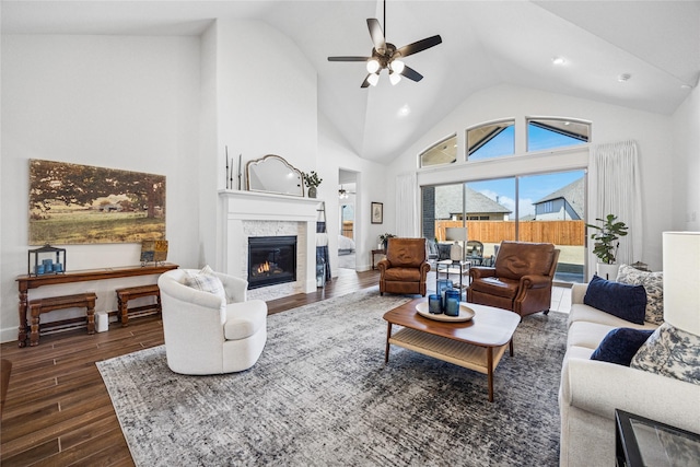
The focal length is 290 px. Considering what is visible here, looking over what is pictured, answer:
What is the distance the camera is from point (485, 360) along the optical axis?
2035 mm

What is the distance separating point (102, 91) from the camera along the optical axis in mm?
3484

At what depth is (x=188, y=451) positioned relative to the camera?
1.52 m

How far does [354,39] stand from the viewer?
4.82 meters

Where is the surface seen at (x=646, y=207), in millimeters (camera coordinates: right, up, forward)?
(4993, 441, 4793)

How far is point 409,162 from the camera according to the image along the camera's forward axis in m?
7.97

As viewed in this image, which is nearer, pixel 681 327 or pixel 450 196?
pixel 681 327

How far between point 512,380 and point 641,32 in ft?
12.6

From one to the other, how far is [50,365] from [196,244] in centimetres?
214

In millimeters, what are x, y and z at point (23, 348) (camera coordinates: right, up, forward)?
(-3136, -1103, 2738)

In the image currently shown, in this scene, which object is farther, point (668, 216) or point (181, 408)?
point (668, 216)

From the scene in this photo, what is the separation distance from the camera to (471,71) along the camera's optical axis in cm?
598

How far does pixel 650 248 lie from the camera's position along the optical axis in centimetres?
477

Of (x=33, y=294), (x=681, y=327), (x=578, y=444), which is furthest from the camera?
(x=33, y=294)

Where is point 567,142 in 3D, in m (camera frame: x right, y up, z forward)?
(4.33, 1.81, 5.68)

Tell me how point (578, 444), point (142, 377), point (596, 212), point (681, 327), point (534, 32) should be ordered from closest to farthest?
1. point (681, 327)
2. point (578, 444)
3. point (142, 377)
4. point (534, 32)
5. point (596, 212)

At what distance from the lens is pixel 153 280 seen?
389cm

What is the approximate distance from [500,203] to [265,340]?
239 inches

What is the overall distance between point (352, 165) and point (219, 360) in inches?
231

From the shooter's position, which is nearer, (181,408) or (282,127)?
(181,408)

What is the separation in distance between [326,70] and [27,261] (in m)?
5.13

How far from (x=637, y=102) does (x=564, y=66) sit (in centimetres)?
135

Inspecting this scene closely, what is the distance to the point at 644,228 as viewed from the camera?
15.8ft
